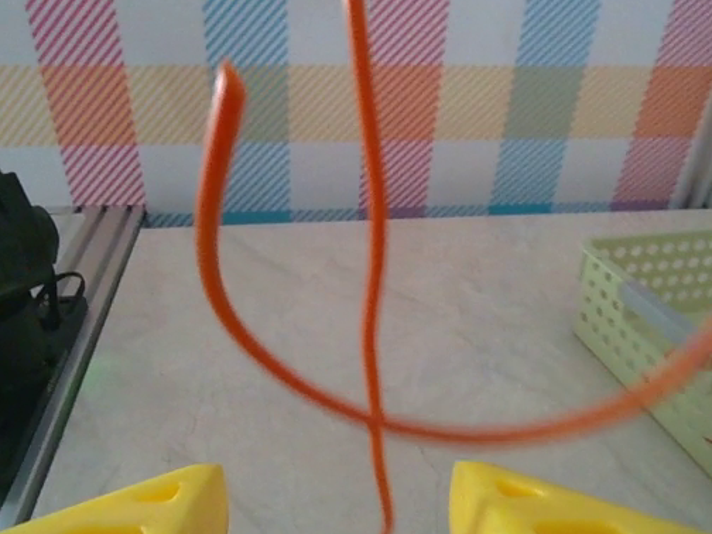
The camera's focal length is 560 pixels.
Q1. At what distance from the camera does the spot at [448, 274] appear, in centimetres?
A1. About 54.9 cm.

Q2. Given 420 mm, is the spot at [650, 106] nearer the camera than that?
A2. no

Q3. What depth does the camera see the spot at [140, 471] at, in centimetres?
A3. About 32.5 cm from the camera.

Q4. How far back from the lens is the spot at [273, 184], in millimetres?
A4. Its depth is about 677 mm.

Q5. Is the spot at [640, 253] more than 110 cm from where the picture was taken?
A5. no

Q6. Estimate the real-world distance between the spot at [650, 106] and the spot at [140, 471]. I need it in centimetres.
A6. Somewhere around 70.7 cm.

